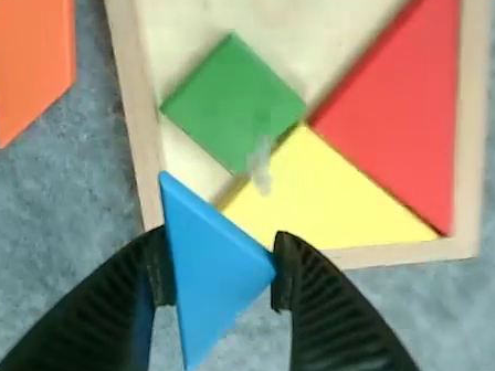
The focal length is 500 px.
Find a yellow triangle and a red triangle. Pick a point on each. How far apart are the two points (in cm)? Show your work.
Yellow triangle: pixel (323, 197), depth ≈ 17.6 cm
Red triangle: pixel (406, 114), depth ≈ 16.7 cm
Gap in the image plane ≈ 3.9 cm
Depth gap = 17.6 - 16.7 = 0.9 cm
Distance = √(gap in the image plane² + depth gap²) = √(3.9² + 0.9²) = 4.0 cm
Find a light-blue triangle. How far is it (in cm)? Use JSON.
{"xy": [201, 301], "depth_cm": 11.8}
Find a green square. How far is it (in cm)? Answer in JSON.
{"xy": [232, 103], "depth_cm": 16.5}
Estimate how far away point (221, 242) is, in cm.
11.3
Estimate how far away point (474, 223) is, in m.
0.18
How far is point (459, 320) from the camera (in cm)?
20.3
